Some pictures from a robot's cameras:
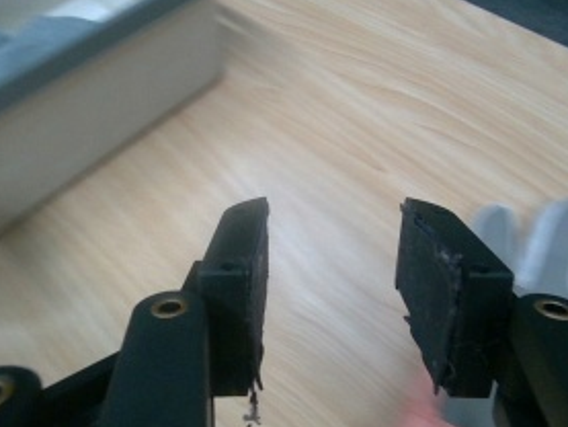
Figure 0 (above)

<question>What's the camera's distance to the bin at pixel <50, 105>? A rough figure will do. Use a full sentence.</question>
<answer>The bin at pixel <50, 105> has a depth from the camera of 236mm.</answer>
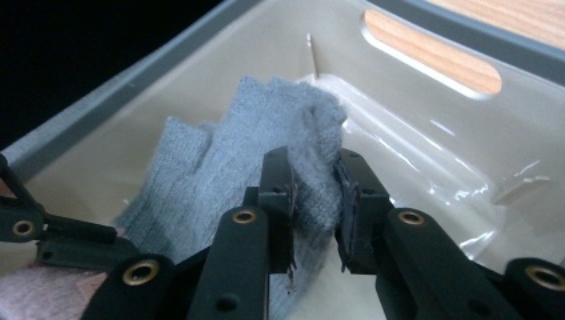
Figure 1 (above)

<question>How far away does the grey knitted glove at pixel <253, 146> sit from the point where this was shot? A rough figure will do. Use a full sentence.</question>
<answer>The distance from the camera to the grey knitted glove at pixel <253, 146> is 109mm.</answer>
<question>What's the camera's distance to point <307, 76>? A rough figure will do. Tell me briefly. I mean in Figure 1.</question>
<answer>Measured from the camera, point <307, 76> is 235mm away.</answer>
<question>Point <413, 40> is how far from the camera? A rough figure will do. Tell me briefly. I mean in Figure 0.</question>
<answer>The z-distance from the camera to point <413, 40> is 347mm.</answer>
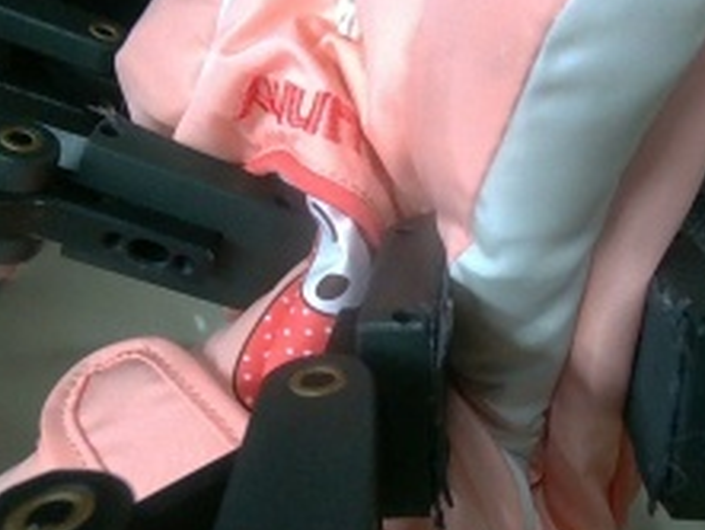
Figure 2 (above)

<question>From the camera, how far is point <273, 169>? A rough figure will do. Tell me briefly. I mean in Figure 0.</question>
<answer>Point <273, 169> sits 284mm from the camera.</answer>
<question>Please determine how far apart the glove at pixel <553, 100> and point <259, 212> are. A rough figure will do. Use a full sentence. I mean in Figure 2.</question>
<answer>A string stretched from the glove at pixel <553, 100> to point <259, 212> would measure 45mm.</answer>
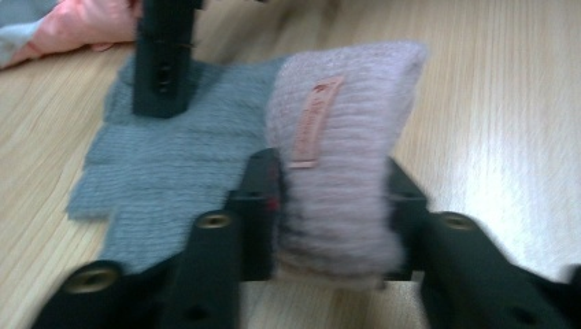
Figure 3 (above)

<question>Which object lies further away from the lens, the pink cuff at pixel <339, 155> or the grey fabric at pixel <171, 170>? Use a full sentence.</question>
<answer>Of the pink cuff at pixel <339, 155> and the grey fabric at pixel <171, 170>, the more distant from the viewpoint is the grey fabric.</answer>
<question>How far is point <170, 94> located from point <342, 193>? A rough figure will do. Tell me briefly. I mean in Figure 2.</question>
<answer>A string stretched from point <170, 94> to point <342, 193> would measure 33mm.</answer>
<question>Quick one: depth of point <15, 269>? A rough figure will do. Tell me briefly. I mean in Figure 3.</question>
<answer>The distance from the camera to point <15, 269> is 143mm.</answer>
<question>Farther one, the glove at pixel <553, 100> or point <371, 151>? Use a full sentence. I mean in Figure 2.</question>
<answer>Out of the glove at pixel <553, 100> and point <371, 151>, the one further from the camera is point <371, 151>.</answer>
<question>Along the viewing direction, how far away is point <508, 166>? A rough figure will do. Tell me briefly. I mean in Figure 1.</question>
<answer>The distance between the lens and point <508, 166> is 156mm.</answer>
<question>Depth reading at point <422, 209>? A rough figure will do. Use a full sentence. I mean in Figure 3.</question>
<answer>Seen from the camera, point <422, 209> lies at a depth of 74mm.</answer>
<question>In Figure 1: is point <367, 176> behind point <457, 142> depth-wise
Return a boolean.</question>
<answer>False</answer>
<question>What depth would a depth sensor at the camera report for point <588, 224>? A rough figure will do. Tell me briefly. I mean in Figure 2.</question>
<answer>Point <588, 224> has a depth from the camera of 94mm.</answer>
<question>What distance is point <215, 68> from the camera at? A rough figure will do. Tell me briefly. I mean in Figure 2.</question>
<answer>The estimated depth of point <215, 68> from the camera is 105mm.</answer>
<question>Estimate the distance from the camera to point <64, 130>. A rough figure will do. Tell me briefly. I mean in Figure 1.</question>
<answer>Point <64, 130> appears at a camera distance of 153mm.</answer>
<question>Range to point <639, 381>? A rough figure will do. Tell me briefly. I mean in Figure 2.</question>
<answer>The distance between the lens and point <639, 381> is 87mm.</answer>
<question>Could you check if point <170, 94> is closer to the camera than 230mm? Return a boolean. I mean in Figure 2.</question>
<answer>True</answer>
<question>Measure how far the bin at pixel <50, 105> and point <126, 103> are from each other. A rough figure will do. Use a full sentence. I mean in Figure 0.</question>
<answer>As the crow flies, the bin at pixel <50, 105> to point <126, 103> is 48mm.</answer>
